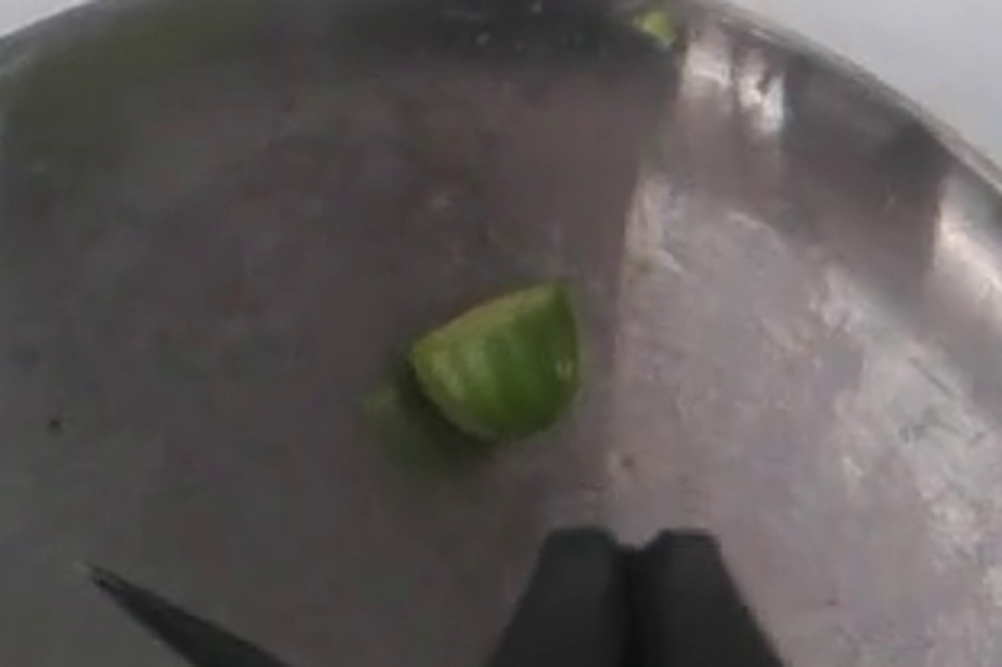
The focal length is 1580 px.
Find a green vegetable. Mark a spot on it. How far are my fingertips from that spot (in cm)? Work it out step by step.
Where the fingertips would meet: pixel (634, 648), depth ≈ 12.0 cm
Green vegetable: pixel (501, 368), depth ≈ 20.9 cm
Ahead = object depth − fingertip depth = 20.9 − 12.0 = 8.9 cm
Right of the fingertips ≈ -1.6 cm
Down from the fingertips ≈ -1.3 cm
Total distance = √(ahead² + right² + down²) = √(8.9² + (-1.6)² + (-1.3)²) = 9.1 cm
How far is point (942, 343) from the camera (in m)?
0.264
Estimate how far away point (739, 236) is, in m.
0.255
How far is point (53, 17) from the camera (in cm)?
20.9
